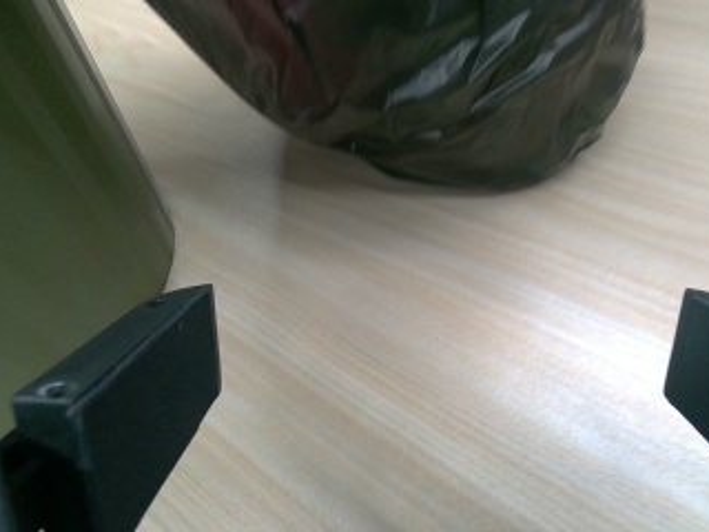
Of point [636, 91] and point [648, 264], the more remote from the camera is point [636, 91].
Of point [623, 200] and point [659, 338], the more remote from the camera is point [623, 200].
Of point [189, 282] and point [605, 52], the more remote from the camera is point [189, 282].
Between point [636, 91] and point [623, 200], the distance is 7.6cm.
